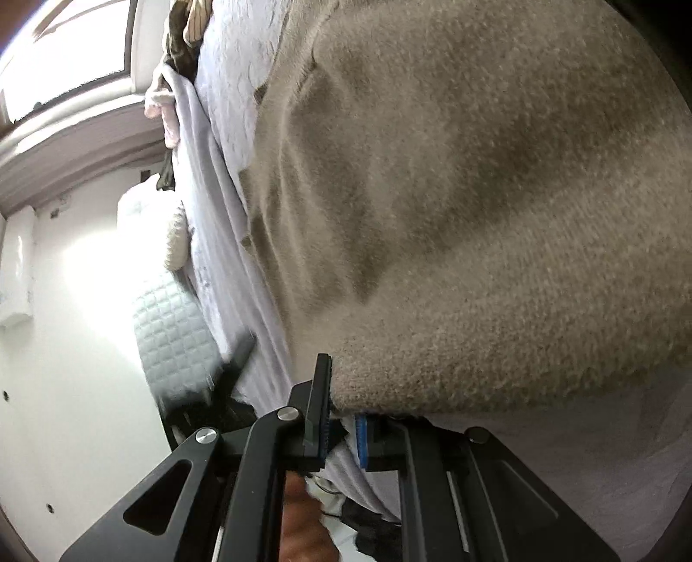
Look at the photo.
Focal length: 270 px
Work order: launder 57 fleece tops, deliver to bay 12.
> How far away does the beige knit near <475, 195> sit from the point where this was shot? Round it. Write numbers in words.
Eight centimetres
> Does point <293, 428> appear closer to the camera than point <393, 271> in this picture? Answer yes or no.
Yes
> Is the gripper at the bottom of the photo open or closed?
Nearly closed, with a small gap
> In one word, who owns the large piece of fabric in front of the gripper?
Unknown
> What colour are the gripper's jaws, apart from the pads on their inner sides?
The gripper's jaws are black.
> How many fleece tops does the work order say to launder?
The work order says to launder 57 fleece tops.
